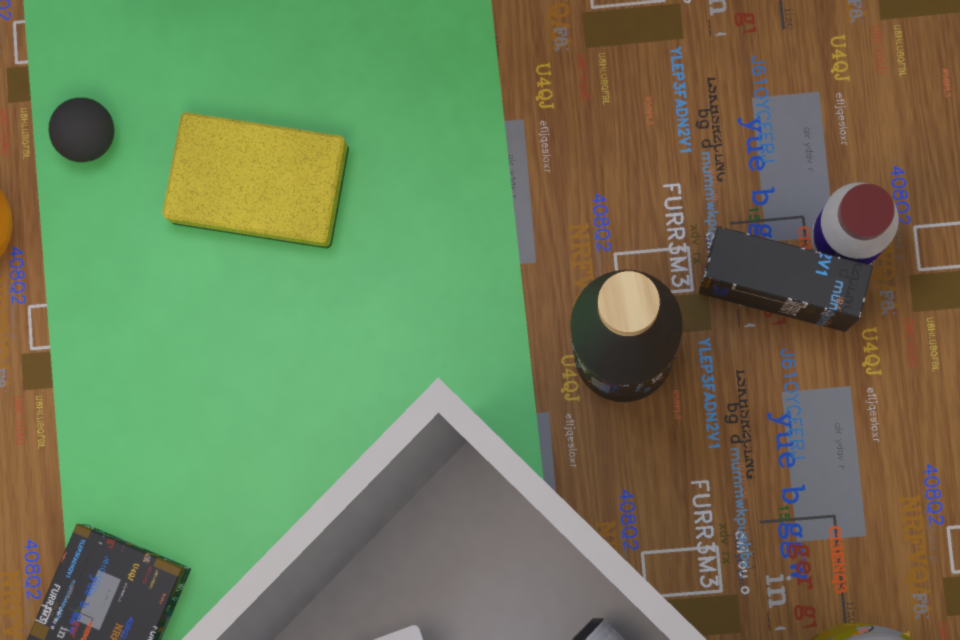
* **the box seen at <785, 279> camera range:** 112.6 cm.
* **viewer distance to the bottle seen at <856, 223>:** 110.0 cm.
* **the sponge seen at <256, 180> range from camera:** 119.6 cm.
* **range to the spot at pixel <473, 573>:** 118.0 cm.
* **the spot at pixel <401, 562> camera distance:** 118.4 cm.
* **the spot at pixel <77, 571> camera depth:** 117.1 cm.
